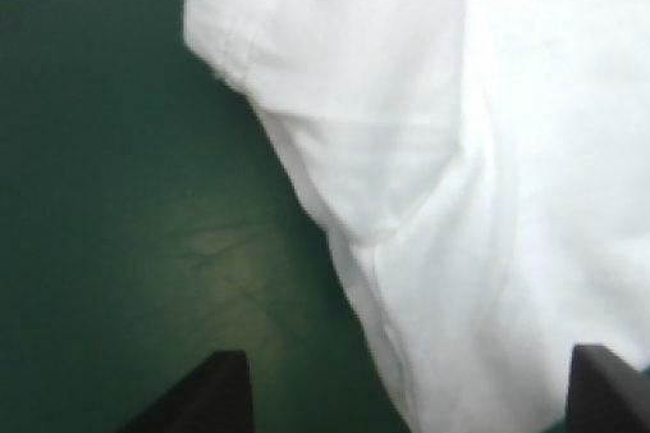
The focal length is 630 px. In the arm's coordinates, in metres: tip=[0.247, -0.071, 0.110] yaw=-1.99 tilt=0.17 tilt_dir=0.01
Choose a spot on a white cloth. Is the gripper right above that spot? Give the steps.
White cloth: pixel (546, 149)
Where the gripper would land: (416, 354)
Error right in the picture ≈ 0.029 m
Error up in the picture ≈ 0.043 m
Picture right, in the arm's axes = (cos(yaw), sin(yaw)) = (cos(-1.99), sin(-1.99)) = (-0.407, -0.913)
Picture up, in the arm's axes = (-sin(yaw), cos(yaw)) = (0.913, -0.407)
Move = error right × picture right + error up × picture up = 0.029 × (-0.407, -0.913) + 0.043 × (0.913, -0.407) = (0.027, -0.044) m
Target = tip + move = (0.247, -0.071) + (0.027, -0.044) = (0.274, -0.115) m
Distance to move = √(0.027² + (-0.044)²) = 0.052 m
Lined up (within 0.02 m)? 0.052 ≥ 0.02, so no
